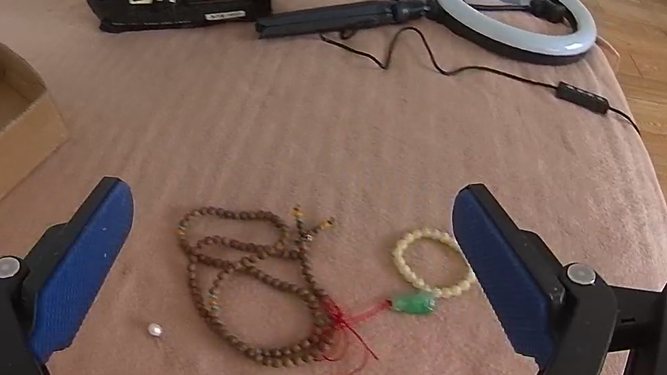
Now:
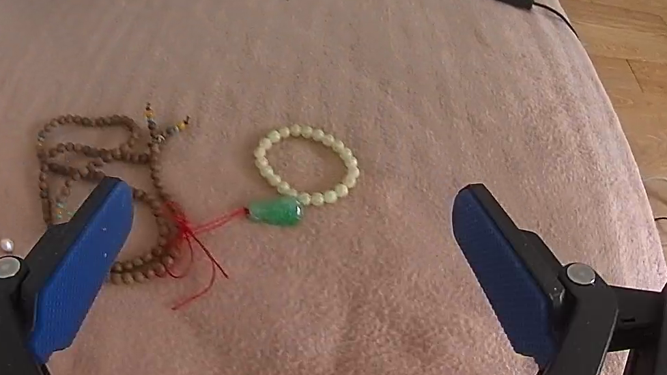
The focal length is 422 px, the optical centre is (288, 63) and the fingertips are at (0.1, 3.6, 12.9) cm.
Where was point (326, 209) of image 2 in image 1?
[453, 301]
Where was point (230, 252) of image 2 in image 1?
[376, 338]
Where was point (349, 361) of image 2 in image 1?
out of view
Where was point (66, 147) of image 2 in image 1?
[214, 240]
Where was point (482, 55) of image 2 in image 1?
[569, 162]
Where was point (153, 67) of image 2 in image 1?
[290, 163]
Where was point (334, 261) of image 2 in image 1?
[457, 343]
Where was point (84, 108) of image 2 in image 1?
[223, 198]
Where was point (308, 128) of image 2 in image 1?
[436, 230]
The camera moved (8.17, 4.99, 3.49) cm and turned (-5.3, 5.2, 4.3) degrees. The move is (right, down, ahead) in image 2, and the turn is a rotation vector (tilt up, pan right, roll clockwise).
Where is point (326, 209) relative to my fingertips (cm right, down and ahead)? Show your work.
In image 1: (453, 301)
Lens distortion: too large to triangulate
Depth by eye ≈ 23.7 cm
Right of the camera ≈ 2.2 cm
Down from the camera ≈ 8.6 cm
From the fingertips = (right, down, depth) - fingertips = (2.2, 8.6, 23.7) - (0.1, 3.6, 12.9) = (2.1, 5.0, 10.8) cm
If I closed now, would that point be between the fingertips? no
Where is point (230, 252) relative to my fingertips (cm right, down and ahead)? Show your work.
In image 1: (376, 338)
Lens distortion: too large to triangulate
Depth by eye ≈ 21.8 cm
Right of the camera ≈ -3.3 cm
Down from the camera ≈ 10.6 cm
From the fingertips = (right, down, depth) - fingertips = (-3.3, 10.6, 21.8) - (0.1, 3.6, 12.9) = (-3.4, 7.0, 8.9) cm
If I closed now, would that point be between the fingertips? no
